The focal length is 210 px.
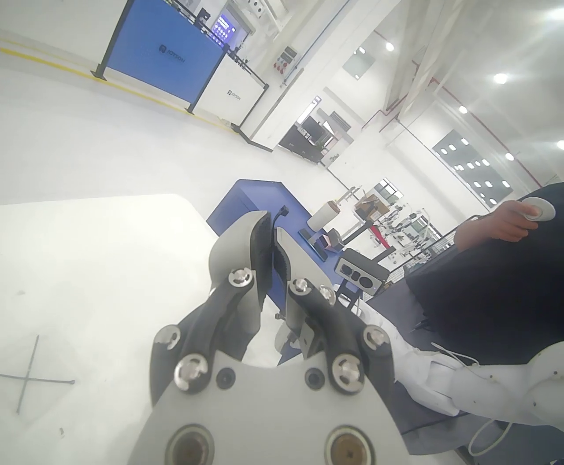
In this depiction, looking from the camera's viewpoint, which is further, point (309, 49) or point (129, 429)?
point (309, 49)

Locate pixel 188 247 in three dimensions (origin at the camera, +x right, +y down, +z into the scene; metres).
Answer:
(-0.240, 0.043, 0.588)

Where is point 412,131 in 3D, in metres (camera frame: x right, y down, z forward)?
(4.128, -3.026, 6.118)

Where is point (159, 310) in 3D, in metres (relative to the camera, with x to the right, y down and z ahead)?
(-0.234, 0.159, 0.421)

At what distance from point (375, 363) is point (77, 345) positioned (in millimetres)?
425

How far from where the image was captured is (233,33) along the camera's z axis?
12.344 feet

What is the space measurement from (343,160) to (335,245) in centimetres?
645.9

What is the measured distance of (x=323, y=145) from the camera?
6.28 metres

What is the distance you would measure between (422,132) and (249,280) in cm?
796.7

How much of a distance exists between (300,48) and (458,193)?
18.277ft

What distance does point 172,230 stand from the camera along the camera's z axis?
58.9 cm

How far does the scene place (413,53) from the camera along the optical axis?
5.02 meters

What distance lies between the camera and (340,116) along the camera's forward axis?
6.04m

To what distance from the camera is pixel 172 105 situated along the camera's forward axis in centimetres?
309.5

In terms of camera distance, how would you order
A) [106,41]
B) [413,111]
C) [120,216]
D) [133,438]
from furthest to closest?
[413,111] > [106,41] > [120,216] > [133,438]

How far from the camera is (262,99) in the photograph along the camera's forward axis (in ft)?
13.46

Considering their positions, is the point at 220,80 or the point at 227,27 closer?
the point at 220,80

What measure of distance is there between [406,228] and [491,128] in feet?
10.87

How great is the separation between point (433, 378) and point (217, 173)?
8.631ft

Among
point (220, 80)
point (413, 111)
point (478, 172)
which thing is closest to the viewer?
point (220, 80)

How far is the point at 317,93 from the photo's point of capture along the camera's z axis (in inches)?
168.31

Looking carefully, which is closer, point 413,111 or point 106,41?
point 106,41

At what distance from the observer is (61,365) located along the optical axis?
0.27m
